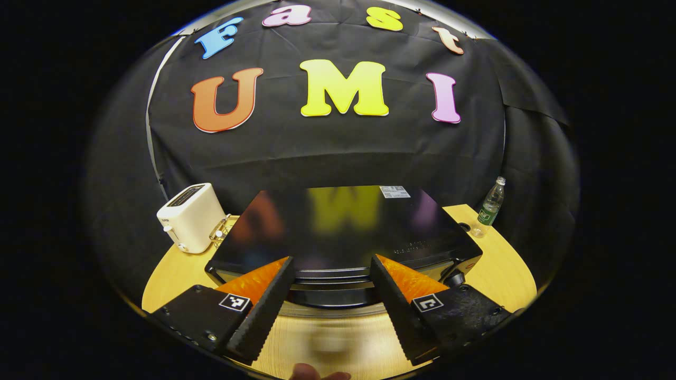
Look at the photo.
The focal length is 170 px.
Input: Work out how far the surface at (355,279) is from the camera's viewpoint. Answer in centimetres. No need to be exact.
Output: 12
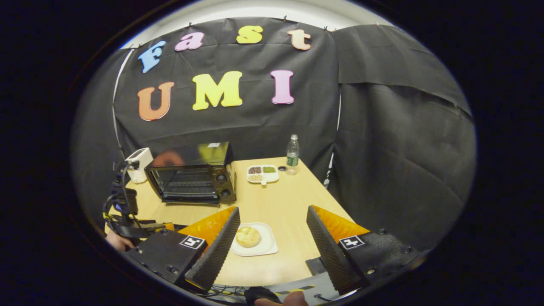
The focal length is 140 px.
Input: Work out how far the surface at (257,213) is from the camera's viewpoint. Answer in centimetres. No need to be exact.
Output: 44
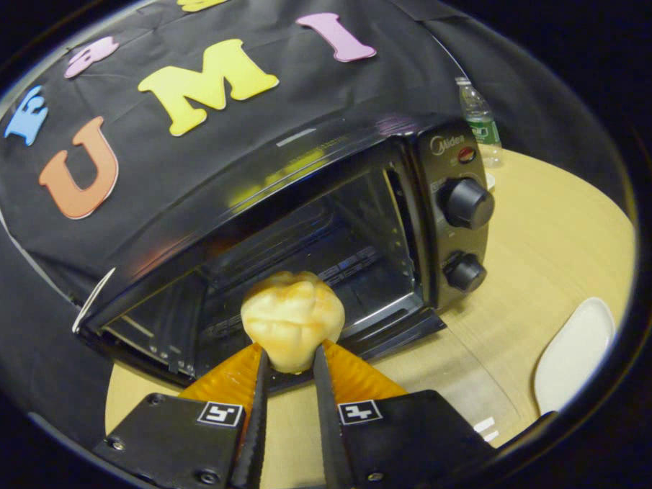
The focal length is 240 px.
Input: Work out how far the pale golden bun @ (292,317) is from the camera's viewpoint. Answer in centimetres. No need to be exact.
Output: 13
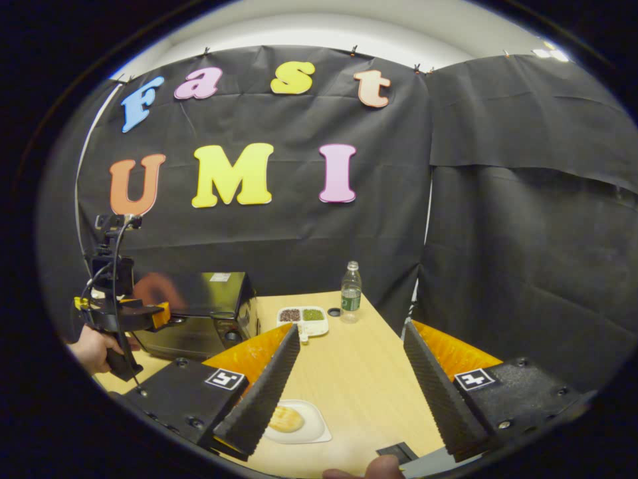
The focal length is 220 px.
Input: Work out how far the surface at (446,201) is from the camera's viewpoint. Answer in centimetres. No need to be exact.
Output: 87
